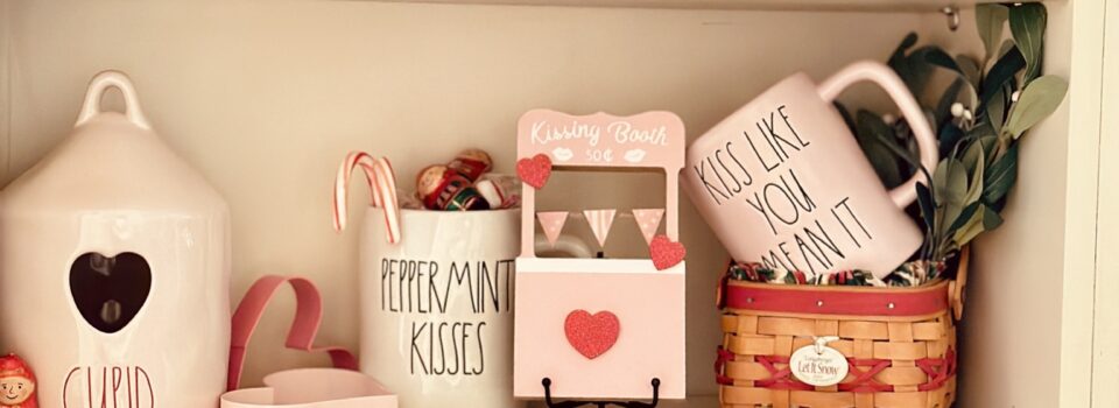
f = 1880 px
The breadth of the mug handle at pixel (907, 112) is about 52 mm.
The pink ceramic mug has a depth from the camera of 1110 mm.
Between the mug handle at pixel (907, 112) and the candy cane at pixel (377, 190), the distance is 321 mm.
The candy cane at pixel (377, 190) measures 42 mm across.
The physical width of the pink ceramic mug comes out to 113 mm.
